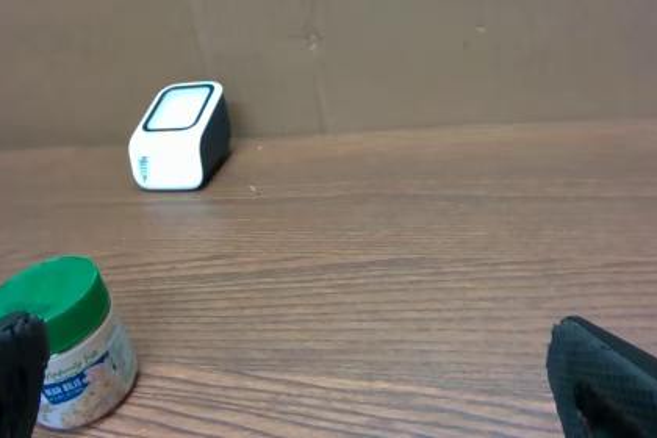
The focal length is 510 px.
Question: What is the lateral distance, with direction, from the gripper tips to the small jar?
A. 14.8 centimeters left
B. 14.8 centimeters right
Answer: A.

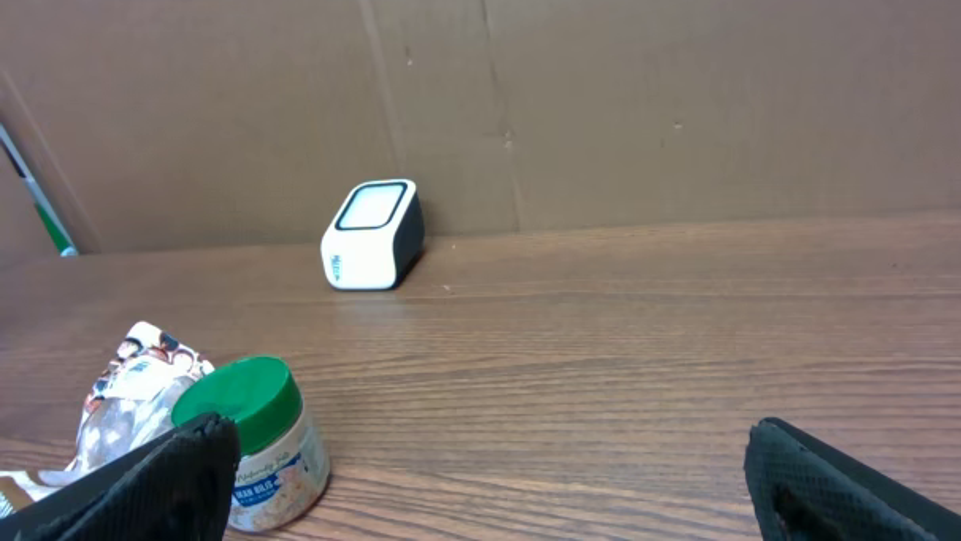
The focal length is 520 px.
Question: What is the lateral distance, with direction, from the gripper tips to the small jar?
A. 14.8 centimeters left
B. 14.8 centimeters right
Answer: A.

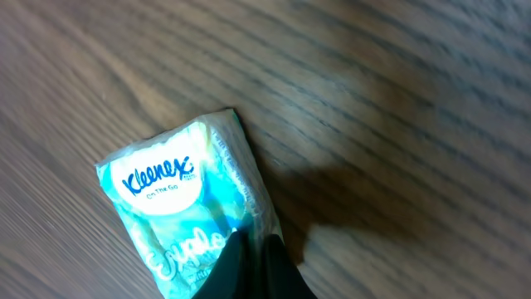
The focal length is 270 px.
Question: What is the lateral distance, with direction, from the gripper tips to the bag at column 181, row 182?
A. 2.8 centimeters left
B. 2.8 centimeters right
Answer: A.

